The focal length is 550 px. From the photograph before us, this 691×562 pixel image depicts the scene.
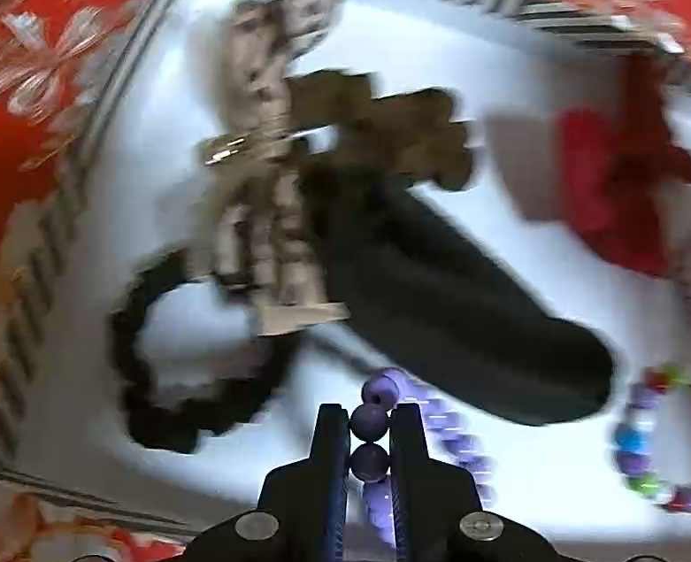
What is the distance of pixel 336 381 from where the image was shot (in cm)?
17.9

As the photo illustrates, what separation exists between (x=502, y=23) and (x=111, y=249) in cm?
19.1

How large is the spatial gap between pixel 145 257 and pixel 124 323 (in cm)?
2.8

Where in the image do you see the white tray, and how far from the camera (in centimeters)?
(548, 86), 23.0 centimeters

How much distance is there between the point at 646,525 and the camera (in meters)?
0.176

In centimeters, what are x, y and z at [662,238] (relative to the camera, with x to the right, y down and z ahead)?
(13.3, -1.8, 20.1)

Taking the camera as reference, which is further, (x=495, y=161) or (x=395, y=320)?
(x=495, y=161)

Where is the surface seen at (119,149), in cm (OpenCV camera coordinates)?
(-8.4, -4.9, 18.6)

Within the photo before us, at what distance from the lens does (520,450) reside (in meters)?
0.180

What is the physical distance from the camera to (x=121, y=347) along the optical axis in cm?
16.3

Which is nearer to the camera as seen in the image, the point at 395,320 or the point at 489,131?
the point at 395,320

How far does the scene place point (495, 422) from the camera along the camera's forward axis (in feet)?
0.597

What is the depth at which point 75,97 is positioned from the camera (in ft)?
0.660

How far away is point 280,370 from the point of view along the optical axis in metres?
0.171

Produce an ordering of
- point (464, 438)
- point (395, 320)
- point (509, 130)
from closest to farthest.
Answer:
point (395, 320) < point (464, 438) < point (509, 130)

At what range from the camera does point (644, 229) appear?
7.87 inches

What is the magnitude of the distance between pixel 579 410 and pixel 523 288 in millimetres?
42

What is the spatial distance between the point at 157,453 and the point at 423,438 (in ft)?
0.322
